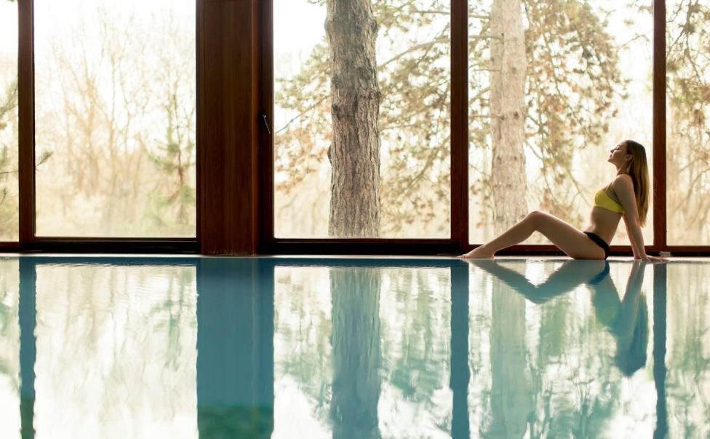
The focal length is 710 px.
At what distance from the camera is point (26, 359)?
4.92 feet

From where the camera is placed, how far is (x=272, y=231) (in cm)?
534

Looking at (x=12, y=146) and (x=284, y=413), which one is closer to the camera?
(x=284, y=413)

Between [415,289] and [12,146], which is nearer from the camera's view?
[415,289]

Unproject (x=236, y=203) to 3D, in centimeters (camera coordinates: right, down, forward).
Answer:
(-85, -12, 511)

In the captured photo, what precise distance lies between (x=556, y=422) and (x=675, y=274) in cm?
302

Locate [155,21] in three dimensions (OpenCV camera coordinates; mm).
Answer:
(-1531, -1517, 5426)

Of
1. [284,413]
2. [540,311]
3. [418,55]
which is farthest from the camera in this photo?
[418,55]

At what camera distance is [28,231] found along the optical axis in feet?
18.0

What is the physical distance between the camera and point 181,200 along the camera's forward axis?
5.43 metres

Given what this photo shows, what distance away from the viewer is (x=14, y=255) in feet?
17.1

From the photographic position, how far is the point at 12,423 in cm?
104

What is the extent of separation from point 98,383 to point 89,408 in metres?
0.17

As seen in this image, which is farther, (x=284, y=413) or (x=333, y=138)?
(x=333, y=138)

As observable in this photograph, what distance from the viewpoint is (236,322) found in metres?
2.01

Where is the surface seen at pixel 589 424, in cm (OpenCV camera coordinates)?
(34, 30, 104)

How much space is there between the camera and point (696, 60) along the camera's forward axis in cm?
516

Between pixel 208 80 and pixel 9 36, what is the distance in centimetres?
174

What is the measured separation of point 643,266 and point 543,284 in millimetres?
1337

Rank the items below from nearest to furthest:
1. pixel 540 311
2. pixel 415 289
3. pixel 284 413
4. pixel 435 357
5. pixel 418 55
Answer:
pixel 284 413 → pixel 435 357 → pixel 540 311 → pixel 415 289 → pixel 418 55

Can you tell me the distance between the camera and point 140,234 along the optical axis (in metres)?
5.51

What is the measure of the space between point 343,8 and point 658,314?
3.84 m

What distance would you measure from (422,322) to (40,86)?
4532 millimetres
